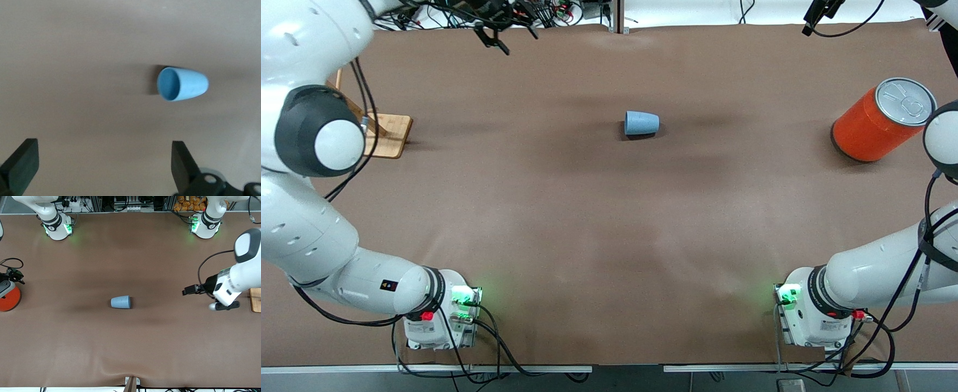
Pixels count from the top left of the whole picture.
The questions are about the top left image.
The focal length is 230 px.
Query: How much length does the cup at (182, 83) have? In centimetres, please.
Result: 12.3
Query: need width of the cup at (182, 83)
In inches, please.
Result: 2.9
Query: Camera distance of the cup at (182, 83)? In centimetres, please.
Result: 48.4
